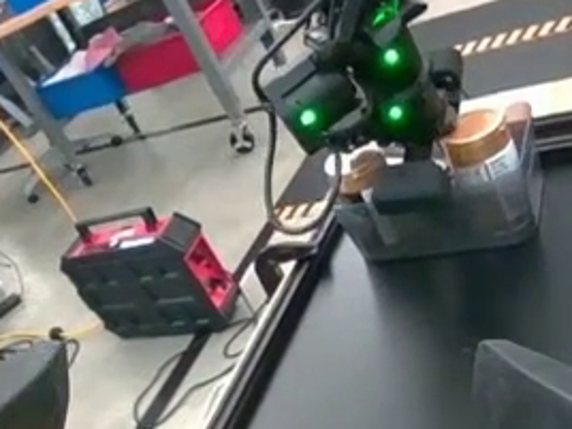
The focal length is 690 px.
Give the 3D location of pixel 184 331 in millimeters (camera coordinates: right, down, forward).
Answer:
(-344, 395, 2293)

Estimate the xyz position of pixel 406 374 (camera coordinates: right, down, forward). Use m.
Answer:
(0.102, 0.138, 0.601)

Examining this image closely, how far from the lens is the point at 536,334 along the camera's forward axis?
0.579 meters

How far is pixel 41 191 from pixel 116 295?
83.12 inches

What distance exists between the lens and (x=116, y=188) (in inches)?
144.34

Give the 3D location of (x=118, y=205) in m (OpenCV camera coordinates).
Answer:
(-0.857, -0.043, 3.463)

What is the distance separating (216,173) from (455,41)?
3.990ft

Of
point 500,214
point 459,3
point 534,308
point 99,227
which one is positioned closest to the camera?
point 534,308

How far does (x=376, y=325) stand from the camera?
0.668 metres

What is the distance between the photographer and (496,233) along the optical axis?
67.5 cm

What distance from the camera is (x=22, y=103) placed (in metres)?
3.635

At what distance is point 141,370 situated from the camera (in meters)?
2.259

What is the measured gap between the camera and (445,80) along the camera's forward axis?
0.680 m

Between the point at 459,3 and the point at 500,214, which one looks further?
the point at 459,3

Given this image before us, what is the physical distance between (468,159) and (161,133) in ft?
11.600

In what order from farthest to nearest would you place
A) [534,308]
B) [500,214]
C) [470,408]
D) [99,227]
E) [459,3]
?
[459,3], [99,227], [500,214], [534,308], [470,408]

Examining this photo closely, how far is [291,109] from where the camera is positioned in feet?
1.919

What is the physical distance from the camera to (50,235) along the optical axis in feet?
11.562

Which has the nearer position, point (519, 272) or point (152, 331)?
point (519, 272)

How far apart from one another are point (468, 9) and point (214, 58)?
123.9 cm

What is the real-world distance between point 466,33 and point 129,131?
200.8 cm

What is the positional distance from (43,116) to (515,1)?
7.636 feet

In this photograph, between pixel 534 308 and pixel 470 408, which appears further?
pixel 534 308
